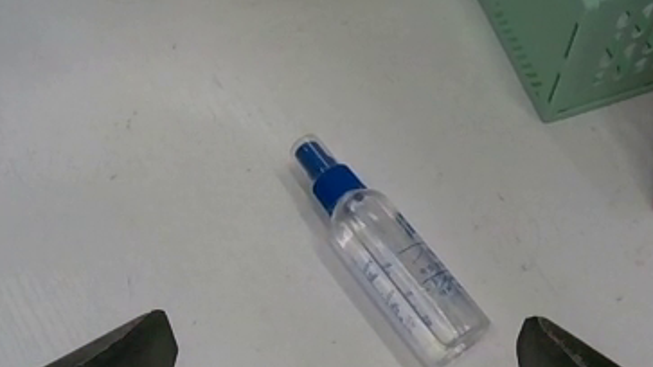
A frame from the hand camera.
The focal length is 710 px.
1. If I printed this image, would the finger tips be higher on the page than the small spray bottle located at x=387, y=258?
no
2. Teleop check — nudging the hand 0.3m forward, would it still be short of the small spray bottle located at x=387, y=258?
no
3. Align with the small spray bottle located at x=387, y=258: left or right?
right
